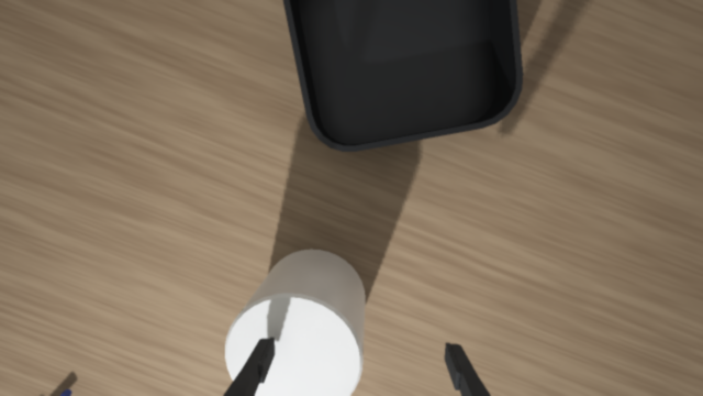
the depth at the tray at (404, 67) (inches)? 6.6 inches.
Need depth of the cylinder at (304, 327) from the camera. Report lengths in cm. 13.8 centimetres.
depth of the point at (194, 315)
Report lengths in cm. 20.3 centimetres.
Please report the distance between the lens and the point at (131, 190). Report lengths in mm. 191 millimetres.
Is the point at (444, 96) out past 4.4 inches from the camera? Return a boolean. True
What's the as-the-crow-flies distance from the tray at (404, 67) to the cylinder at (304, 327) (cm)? 13.2 centimetres.
